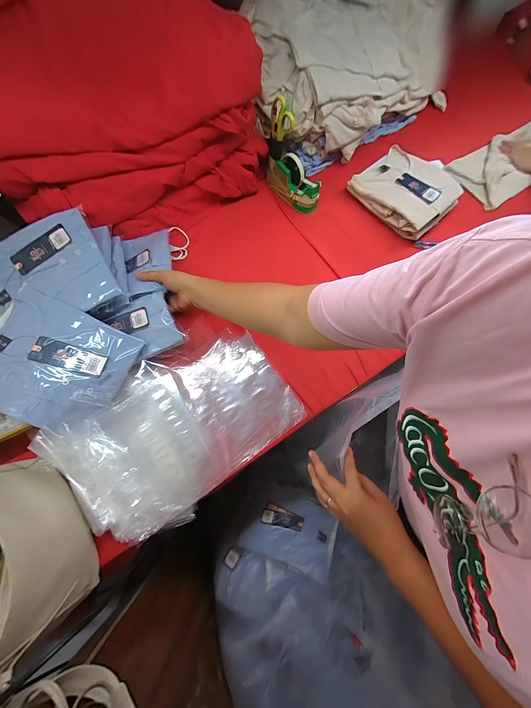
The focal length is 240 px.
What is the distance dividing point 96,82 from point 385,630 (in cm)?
133.7

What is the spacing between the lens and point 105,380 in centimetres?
45.3

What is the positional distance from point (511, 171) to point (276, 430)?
1.13 m

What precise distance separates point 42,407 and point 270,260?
61.8 centimetres

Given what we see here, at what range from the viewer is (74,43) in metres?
0.40

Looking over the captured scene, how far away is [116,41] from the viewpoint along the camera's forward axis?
41.6cm

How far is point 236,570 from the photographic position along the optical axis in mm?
651

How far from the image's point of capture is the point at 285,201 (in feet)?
2.29

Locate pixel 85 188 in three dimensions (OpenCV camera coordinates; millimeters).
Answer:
(-379, -350, 501)

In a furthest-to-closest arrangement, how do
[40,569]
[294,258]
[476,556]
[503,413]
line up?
[294,258], [40,569], [476,556], [503,413]

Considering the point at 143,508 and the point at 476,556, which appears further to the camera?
the point at 143,508

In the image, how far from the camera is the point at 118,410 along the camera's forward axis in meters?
0.45

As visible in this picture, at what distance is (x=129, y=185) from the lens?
533mm

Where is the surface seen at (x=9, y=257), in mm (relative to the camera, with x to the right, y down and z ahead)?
(-503, -189, 468)

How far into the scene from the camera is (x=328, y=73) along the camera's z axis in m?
0.57

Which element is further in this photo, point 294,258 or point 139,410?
point 294,258

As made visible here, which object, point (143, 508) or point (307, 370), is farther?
point (307, 370)

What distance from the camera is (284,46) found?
55.2cm

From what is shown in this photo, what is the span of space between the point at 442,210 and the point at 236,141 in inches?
22.50

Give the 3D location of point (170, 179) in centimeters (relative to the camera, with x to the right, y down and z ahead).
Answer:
(-22.4, -41.3, 56.3)

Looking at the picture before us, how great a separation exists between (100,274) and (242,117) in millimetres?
466

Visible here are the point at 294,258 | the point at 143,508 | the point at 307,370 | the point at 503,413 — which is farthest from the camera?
the point at 294,258

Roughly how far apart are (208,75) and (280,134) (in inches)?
8.06
